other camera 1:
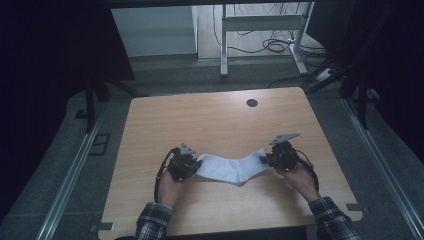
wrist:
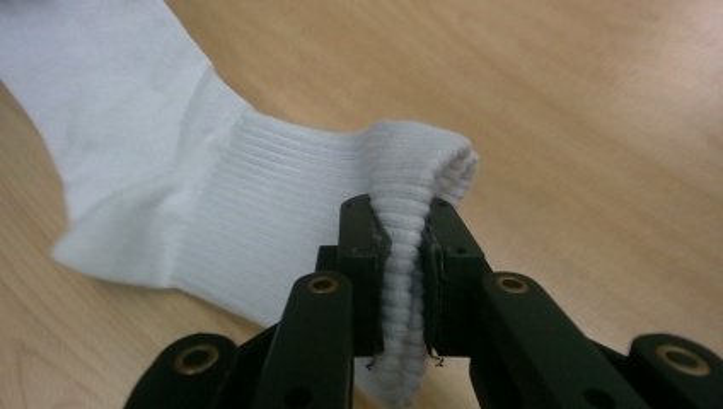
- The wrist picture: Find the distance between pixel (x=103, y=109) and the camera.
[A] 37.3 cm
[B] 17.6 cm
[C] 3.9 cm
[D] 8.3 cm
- B
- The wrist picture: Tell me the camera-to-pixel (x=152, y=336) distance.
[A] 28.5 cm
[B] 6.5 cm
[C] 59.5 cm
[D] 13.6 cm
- D
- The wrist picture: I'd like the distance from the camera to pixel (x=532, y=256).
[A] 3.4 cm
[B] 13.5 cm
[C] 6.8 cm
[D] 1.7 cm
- B
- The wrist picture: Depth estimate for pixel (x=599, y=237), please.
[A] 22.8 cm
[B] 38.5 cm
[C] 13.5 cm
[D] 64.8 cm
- C
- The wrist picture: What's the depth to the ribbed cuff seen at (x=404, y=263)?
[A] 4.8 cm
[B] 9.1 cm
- B
